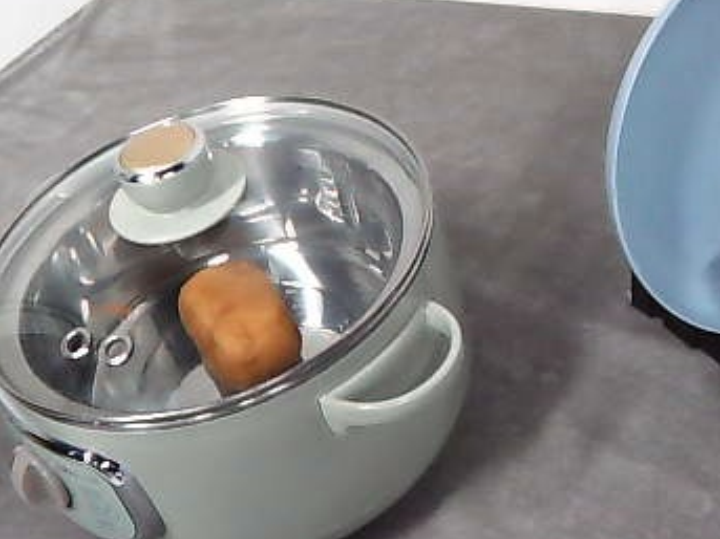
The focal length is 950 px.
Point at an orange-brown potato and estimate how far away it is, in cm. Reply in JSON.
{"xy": [238, 324], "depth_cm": 48.9}
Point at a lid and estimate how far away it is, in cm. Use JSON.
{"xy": [299, 187], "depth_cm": 54.1}
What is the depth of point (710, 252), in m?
0.494
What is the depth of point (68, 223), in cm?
53.1
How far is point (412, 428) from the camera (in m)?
0.436
